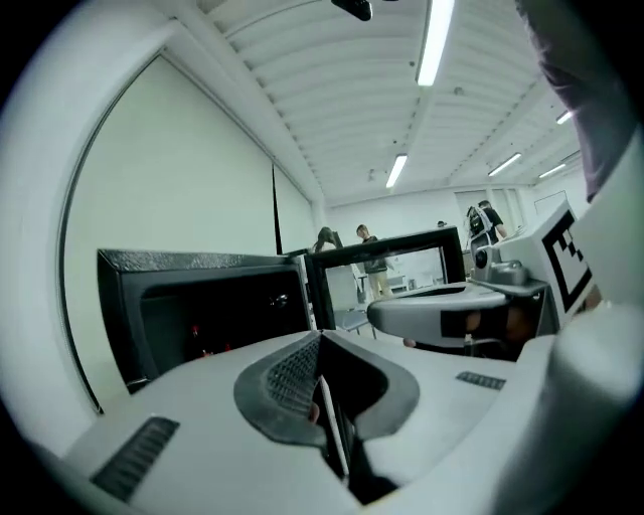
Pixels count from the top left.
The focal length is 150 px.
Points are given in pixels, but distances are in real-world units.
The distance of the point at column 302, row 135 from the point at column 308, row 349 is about 253cm.
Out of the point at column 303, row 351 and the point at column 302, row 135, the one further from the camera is the point at column 302, row 135.
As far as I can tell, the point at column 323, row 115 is 155cm from the camera.
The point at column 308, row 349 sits 9cm from the camera.
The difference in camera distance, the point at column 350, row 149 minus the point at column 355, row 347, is 222cm.
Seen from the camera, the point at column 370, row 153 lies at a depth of 244cm.
